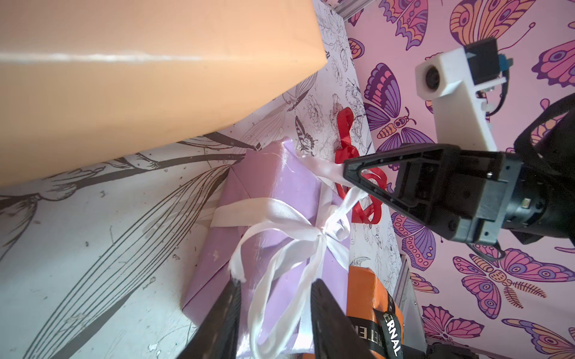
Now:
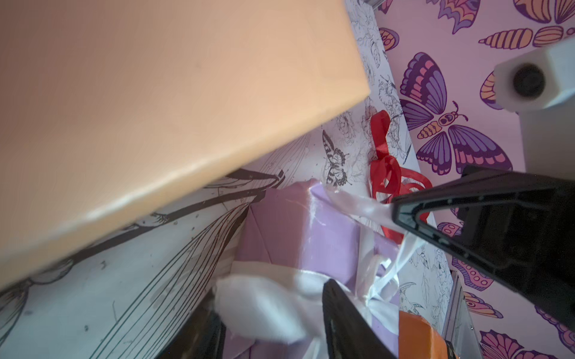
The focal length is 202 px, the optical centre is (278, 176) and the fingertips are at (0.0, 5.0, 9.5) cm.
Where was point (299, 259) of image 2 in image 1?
[272, 192]
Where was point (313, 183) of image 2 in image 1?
[286, 139]
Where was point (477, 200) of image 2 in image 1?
[398, 159]
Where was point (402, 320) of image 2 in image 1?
[354, 272]
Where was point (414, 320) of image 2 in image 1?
[363, 271]
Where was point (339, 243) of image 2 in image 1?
[304, 189]
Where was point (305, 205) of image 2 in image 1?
[279, 154]
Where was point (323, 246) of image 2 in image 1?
[292, 187]
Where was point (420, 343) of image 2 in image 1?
[366, 288]
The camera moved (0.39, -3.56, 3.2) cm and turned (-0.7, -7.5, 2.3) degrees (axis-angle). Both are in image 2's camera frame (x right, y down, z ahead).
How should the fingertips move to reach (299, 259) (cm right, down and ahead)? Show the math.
Match in image 1: (272, 192)
Lens distortion: small
With the camera's turn undone = (272, 192) rotated by (0.7, 7.5, -2.3) degrees = (299, 189)
Shift in y = 189 - 259 = -70 px
Pixels from centre = 189 - 176 = 13 px
Depth = (focal length * move down - pixels from centre * move ahead) / shift = (202 * (-3.56) - 13 * 3.2) / (-70) = (-719.12 - 41.6) / (-70) = -760.72 / (-70) = 10.9 cm
Right of the camera ~ 1.2 cm
Down from the camera ~ 4.2 cm
From the fingertips = (right, down, depth) - fingertips = (1.2, 4.2, 10.9) - (0.0, 5.0, 9.5) = (1.2, -0.8, 1.4) cm
Would the fingertips close on that exact spot? no
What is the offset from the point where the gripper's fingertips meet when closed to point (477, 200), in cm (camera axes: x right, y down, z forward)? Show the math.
Match in image 1: (398, 159)
Lens distortion: small
With the camera's turn undone = (398, 159) rotated by (0.7, 7.5, -2.3) degrees = (436, 149)
Shift in y = 149 - 200 = -51 px
Pixels from centre = 149 - 176 = -27 px
Depth = (focal length * move down - pixels from centre * move ahead) / shift = (202 * (-3.56) - (-27) * 3.2) / (-51) = (-719.12 - (-86.4)) / (-51) = -632.72 / (-51) = 12.4 cm
Right of the camera = (x - centre x) * depth / focal length = (477 - 278) * 12.4 / 202 = 12.2 cm
Down from the camera = (y - centre y) * depth / focal length = (200 - 176) * 12.4 / 202 = 1.5 cm
From the fingertips = (right, down, depth) - fingertips = (12.2, 1.5, 12.4) - (0.0, 5.0, 9.5) = (12.2, -3.5, 2.9) cm
Would the fingertips close on that exact spot? no
